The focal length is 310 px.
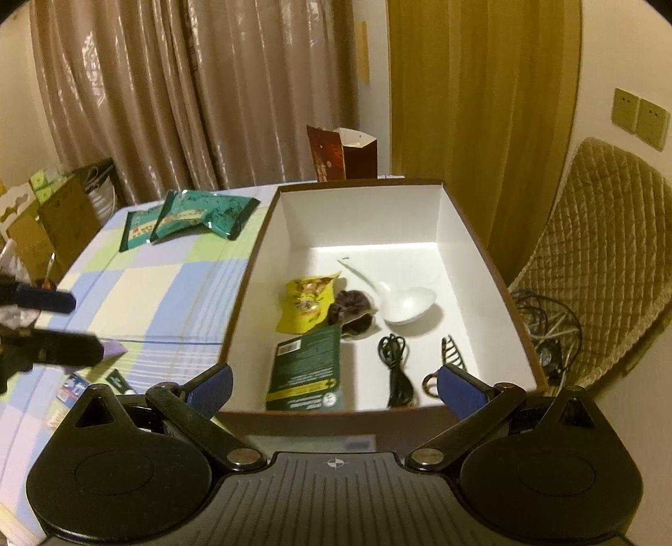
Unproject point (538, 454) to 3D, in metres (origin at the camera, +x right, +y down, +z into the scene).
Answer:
(0.044, 0.035, 0.050)

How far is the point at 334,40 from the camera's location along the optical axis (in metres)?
1.048

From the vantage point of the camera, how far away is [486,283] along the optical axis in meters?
0.293

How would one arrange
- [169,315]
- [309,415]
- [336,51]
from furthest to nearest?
[336,51] → [169,315] → [309,415]

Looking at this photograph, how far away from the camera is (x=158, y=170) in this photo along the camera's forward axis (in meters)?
1.412

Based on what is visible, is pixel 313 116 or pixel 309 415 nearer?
pixel 309 415

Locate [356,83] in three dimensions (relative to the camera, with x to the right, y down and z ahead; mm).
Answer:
(94, -935, 1200)

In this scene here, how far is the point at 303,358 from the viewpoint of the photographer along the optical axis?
333mm

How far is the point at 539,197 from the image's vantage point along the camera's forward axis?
72.2cm

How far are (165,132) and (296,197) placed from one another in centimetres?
131.4

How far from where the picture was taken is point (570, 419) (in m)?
0.067

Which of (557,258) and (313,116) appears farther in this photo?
(313,116)

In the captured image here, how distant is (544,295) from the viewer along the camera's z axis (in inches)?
27.69

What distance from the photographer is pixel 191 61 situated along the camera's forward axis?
3.471 ft

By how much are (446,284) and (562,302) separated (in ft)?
1.474

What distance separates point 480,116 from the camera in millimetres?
582

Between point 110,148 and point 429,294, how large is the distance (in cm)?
182.5

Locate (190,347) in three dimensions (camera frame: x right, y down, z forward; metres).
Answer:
(-0.194, 0.076, 0.384)

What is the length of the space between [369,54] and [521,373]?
0.947 meters

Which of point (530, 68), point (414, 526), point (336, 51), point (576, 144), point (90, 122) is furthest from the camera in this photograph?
point (90, 122)

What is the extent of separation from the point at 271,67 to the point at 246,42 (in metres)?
0.180

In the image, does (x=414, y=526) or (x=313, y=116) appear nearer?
(x=414, y=526)

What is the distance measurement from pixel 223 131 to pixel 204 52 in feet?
1.418
